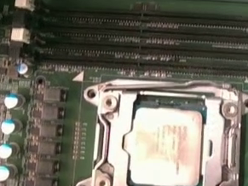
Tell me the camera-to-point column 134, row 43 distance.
20.5 centimetres.
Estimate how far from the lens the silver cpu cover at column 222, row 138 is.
18.7 centimetres.
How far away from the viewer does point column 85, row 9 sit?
21.1 centimetres.
